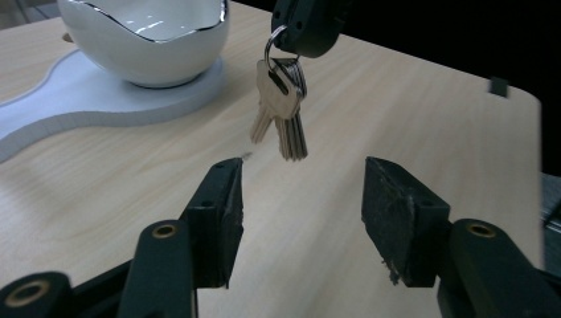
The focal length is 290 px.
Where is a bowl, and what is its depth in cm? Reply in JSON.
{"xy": [147, 51], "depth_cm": 21.2}
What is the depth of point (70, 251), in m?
0.164
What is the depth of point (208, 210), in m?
0.070
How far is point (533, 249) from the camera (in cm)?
18.9
